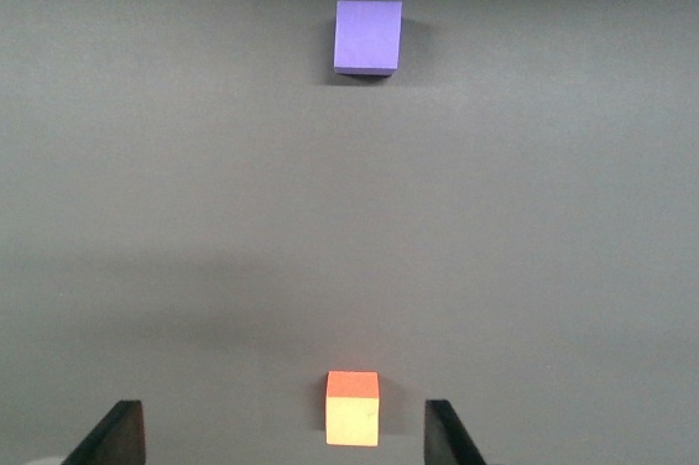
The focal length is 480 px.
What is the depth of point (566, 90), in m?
0.500
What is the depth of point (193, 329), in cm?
60.7
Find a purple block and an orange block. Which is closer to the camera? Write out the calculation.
Purple block: at (366, 35), depth ≈ 45.5 cm
Orange block: at (351, 408), depth ≈ 55.3 cm
Depths: 45.5 < 55.3
Answer: purple block
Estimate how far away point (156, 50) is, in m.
0.532
